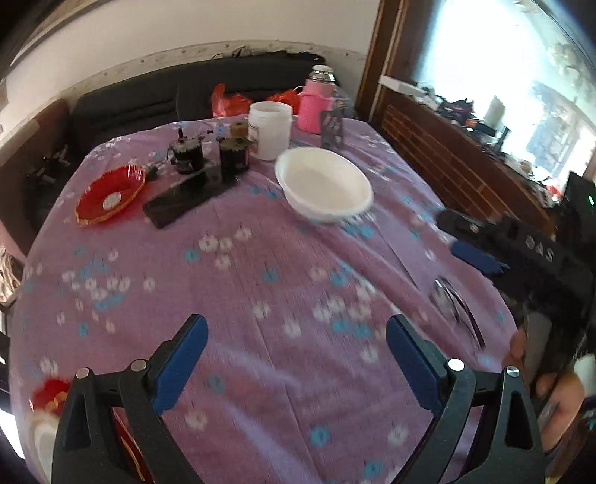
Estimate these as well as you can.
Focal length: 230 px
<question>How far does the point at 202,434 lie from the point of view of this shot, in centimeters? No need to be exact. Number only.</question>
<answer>16</answer>
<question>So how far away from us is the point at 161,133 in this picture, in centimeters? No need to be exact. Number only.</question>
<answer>48</answer>
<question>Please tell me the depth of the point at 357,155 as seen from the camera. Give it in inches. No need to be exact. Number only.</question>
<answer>19</answer>
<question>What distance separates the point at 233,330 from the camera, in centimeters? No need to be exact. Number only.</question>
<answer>24</answer>
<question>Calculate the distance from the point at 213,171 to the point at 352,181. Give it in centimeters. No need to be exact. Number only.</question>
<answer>25</answer>
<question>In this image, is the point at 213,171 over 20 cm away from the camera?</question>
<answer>Yep.</answer>
